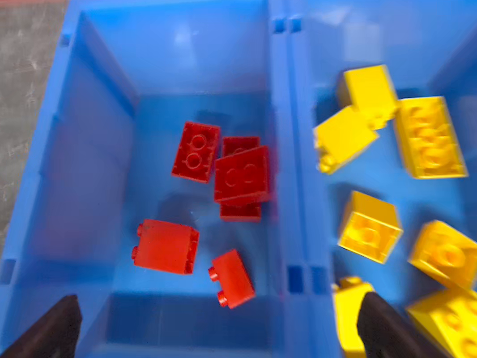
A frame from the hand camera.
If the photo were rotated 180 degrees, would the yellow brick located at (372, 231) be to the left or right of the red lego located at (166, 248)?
left
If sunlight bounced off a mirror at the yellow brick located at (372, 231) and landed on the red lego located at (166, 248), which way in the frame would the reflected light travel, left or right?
left
